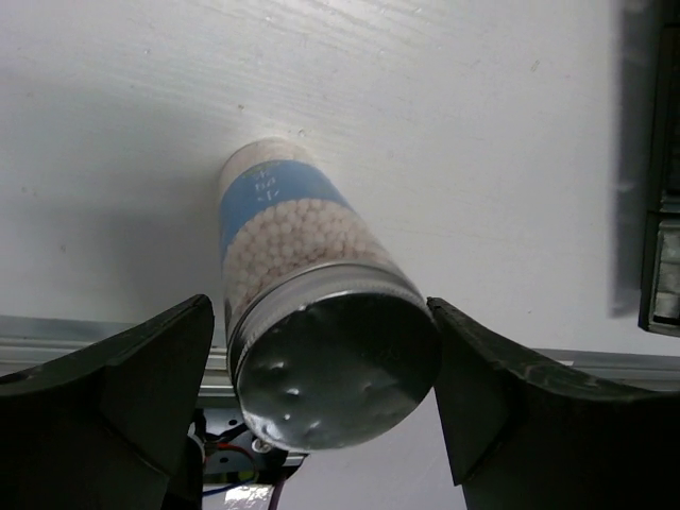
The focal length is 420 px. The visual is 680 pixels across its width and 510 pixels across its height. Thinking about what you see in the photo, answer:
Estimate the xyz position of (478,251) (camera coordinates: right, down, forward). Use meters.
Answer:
(0.104, -0.005, 0.294)

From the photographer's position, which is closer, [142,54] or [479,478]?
[479,478]

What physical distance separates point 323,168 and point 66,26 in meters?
0.13

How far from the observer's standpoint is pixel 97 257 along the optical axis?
0.22 metres

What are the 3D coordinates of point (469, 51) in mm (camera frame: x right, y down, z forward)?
(75, -113, 225)

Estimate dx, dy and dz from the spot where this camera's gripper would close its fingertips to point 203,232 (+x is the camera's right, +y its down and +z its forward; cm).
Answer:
(-6.6, -3.2, 8.4)

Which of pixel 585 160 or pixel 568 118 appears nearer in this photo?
pixel 568 118

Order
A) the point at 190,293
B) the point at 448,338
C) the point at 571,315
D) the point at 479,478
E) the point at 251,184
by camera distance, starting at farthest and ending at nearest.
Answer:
the point at 571,315 > the point at 190,293 > the point at 251,184 > the point at 448,338 > the point at 479,478

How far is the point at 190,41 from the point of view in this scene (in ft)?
0.62

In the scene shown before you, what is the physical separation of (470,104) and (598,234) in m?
0.17

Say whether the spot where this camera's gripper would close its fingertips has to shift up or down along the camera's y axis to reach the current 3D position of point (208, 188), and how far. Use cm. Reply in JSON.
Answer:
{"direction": "up", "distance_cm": 5.4}

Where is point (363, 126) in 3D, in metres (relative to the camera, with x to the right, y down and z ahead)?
(0.018, -0.073, 0.229)

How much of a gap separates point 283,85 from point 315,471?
1.012 ft

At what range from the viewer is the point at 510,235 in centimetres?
29.6

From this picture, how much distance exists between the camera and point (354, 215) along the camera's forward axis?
145 millimetres

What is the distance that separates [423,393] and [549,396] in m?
0.06

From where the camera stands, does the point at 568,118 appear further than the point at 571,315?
No

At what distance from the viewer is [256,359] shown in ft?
0.32

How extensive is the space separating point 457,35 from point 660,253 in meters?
0.22

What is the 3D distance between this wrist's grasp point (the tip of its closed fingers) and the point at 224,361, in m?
0.15

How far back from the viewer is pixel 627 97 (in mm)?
267

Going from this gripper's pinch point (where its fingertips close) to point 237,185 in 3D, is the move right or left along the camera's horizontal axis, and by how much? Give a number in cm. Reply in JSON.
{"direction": "left", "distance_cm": 3.4}

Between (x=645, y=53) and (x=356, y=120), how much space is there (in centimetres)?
19.0

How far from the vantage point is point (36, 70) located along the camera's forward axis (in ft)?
0.58

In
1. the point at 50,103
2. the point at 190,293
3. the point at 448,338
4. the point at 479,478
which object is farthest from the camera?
the point at 190,293

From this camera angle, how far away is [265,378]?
100mm

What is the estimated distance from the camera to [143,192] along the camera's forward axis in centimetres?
21.4
